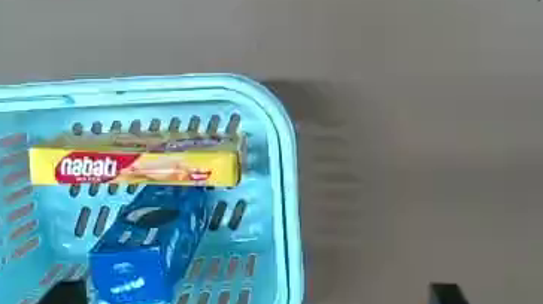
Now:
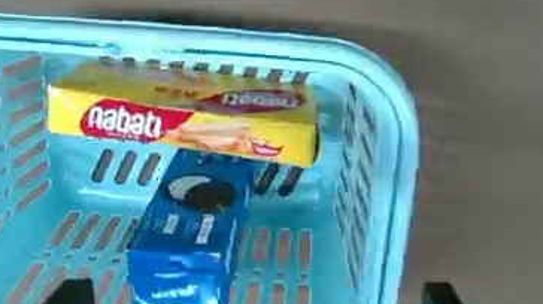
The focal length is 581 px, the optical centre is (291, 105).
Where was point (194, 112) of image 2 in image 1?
[142, 154]
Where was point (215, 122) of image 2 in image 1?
[157, 159]
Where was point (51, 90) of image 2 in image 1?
[32, 150]
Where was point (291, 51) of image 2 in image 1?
[196, 83]
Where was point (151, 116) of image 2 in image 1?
[108, 161]
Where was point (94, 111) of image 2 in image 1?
[65, 161]
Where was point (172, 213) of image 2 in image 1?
[127, 230]
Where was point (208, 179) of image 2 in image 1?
[158, 208]
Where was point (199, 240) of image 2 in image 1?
[145, 242]
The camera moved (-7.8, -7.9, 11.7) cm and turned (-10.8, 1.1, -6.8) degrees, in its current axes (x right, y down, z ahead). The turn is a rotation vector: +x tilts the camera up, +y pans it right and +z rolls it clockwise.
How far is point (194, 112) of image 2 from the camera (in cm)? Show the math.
In image 1: (142, 154)
Lens distortion: small
Without the rotation = (142, 154) rotated by (10.8, -1.1, 6.8) degrees = (131, 25)
Parallax in y = 25 − 112 = -87 px
Pixels from centre = 25 − 105 = -80 px
Depth = (focal length × move down − pixels from centre × move ahead) / parallax = (581 × (-7.9) − (-80) × 11.7) / (-87) = (-4589.9 − (-936)) / (-87) = -3653.9 / (-87) = 42.0 cm
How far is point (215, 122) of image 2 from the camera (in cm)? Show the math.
In image 1: (157, 159)
Lens distortion: small
Without the rotation = (157, 159) rotated by (10.8, -1.1, 6.8) degrees = (146, 32)
Parallax in y = 32 − 122 = -90 px
Pixels from centre = 32 − 105 = -73 px
Depth = (focal length × move down − pixels from centre × move ahead) / parallax = (581 × (-7.9) − (-73) × 11.7) / (-90) = (-4589.9 − (-854.1)) / (-90) = -3735.8 / (-90) = 41.5 cm
